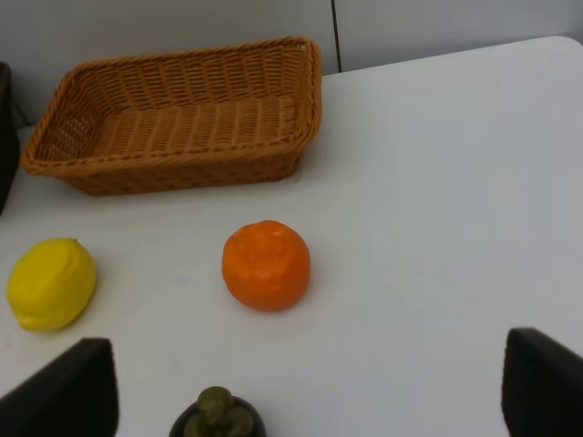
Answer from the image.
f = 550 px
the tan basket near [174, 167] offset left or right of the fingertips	0.11 m left.
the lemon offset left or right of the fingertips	0.19 m left.
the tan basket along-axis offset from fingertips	0.38 m.
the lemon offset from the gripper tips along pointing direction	0.29 m.
